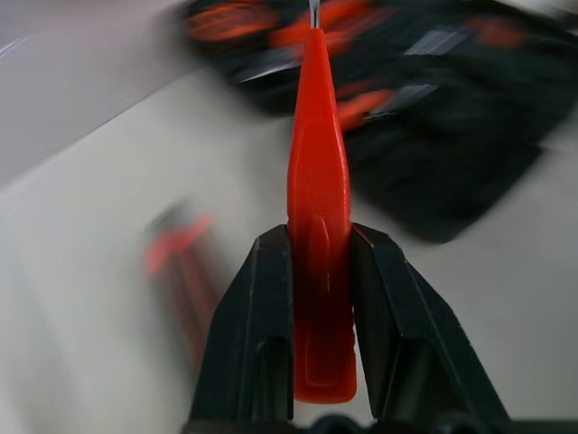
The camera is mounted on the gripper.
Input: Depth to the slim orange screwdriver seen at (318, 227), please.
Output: Approx. 86 mm.
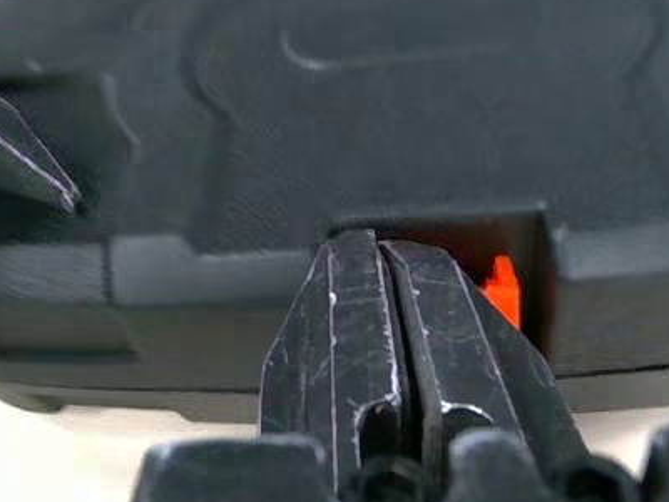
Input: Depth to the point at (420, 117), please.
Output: Approx. 127 mm.
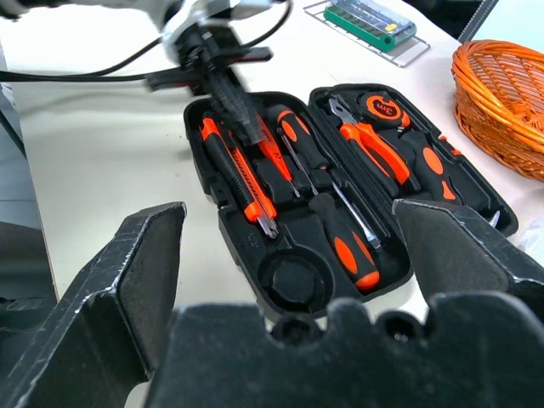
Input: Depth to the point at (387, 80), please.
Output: Approx. 508 mm.
